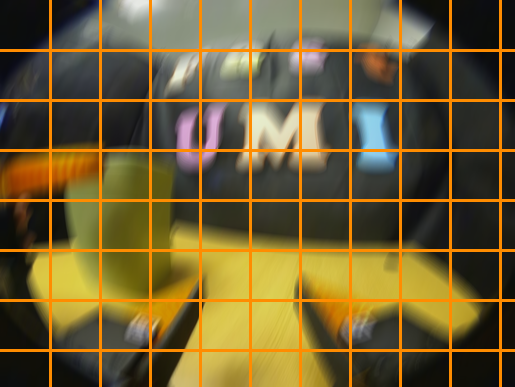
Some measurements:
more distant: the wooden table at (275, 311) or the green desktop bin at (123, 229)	wooden table
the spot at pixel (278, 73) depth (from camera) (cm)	75.0
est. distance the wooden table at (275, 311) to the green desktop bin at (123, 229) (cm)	31.8
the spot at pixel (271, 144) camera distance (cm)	75.3
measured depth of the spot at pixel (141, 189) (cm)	27.2
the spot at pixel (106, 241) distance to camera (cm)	22.7
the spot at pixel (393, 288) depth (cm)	29.5
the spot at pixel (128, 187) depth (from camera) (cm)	24.4
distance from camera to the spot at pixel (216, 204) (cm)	84.9
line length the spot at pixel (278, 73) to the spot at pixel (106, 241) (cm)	100.9
